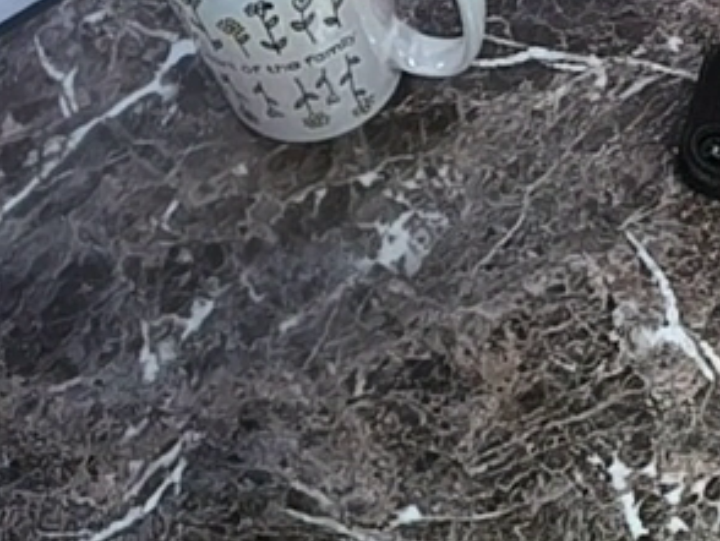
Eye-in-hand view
In the actual world, the spot at pixel column 47, row 241 is how far from the spot at pixel column 708, row 50, in inches? -> 12.8in.
Estimate the camera's range to the spot at pixel column 708, row 50. Use inches. -> 14.1in.
I want the one farther from the camera, the spot at pixel column 346, row 321 or the spot at pixel column 153, row 126. -> The spot at pixel column 153, row 126.
